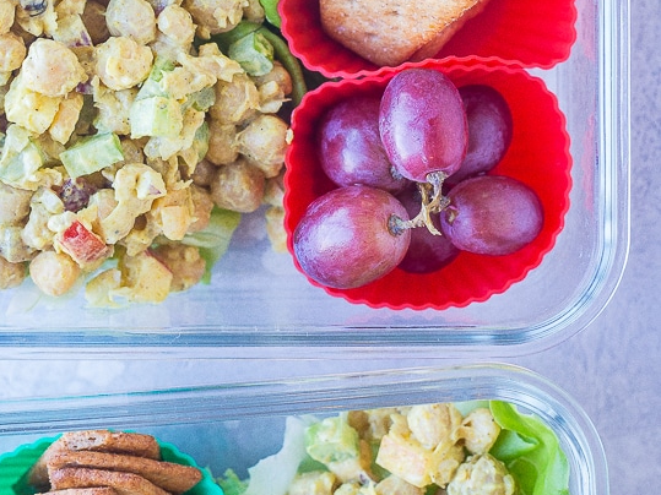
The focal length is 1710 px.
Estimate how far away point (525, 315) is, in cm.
45.9
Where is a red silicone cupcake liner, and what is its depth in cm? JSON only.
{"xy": [489, 31], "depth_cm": 46.5}
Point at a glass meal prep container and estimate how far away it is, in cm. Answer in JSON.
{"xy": [254, 268], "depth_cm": 46.7}
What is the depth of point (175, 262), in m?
0.45
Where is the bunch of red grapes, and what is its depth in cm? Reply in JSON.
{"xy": [413, 183], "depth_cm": 43.7}
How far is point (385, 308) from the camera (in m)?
0.45
